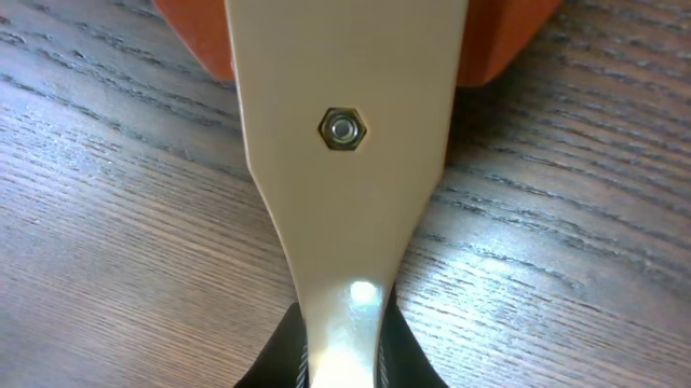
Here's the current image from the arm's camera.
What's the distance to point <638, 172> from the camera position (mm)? about 70 mm
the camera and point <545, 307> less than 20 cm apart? yep
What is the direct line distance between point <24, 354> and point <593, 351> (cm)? about 21.0 cm
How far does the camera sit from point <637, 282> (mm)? about 81 mm
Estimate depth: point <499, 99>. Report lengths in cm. about 6.8 cm
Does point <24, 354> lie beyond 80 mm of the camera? yep
